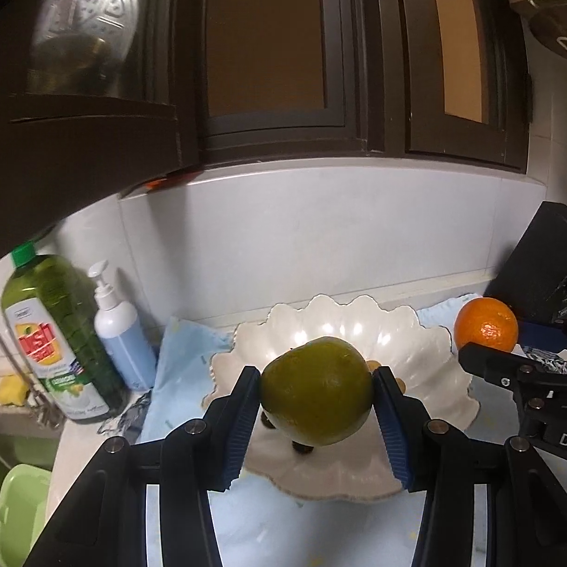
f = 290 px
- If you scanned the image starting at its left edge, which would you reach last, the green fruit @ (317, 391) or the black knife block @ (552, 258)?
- The black knife block.
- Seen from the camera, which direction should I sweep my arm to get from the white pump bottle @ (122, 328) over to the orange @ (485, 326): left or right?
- Right.
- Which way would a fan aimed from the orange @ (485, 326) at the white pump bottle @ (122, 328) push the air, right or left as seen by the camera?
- Left.
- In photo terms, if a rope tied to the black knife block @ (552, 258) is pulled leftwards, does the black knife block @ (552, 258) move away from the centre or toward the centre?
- Toward the centre.
